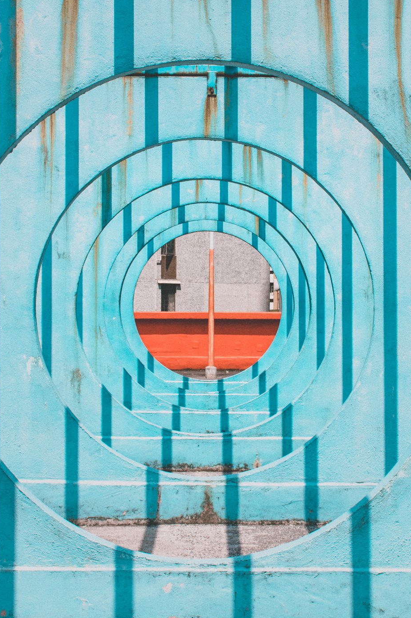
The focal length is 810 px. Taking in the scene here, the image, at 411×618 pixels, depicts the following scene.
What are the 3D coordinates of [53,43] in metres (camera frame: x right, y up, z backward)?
(-0.90, 1.56, -4.81)

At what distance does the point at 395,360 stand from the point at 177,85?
2.95 metres

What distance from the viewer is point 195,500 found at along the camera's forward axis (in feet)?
25.7

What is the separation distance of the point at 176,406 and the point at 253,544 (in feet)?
13.7

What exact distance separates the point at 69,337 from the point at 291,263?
4.89 m

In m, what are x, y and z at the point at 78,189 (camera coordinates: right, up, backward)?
(-1.09, 1.03, -7.02)

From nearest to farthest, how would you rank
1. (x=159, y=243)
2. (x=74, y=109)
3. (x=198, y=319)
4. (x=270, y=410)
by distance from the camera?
(x=74, y=109) < (x=270, y=410) < (x=159, y=243) < (x=198, y=319)

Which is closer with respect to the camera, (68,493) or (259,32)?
(259,32)

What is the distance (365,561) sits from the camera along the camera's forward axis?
16.0 ft

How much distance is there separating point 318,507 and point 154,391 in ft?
19.7

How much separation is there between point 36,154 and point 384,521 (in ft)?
14.2

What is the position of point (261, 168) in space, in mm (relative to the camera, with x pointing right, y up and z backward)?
(598, 1487, -8643)

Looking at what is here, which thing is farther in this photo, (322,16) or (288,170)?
(288,170)

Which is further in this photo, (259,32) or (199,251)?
(199,251)

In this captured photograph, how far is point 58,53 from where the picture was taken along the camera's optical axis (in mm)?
4794

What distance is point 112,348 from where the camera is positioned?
11075 mm

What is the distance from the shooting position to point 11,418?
7.24m

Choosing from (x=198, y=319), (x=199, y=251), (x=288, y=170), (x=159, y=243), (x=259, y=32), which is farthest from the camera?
(x=199, y=251)

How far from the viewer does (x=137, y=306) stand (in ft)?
99.8

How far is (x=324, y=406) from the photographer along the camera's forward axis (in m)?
9.01

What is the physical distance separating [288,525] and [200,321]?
1691 cm

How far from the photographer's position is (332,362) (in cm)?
876

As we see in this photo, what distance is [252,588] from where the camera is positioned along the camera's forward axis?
16.1ft
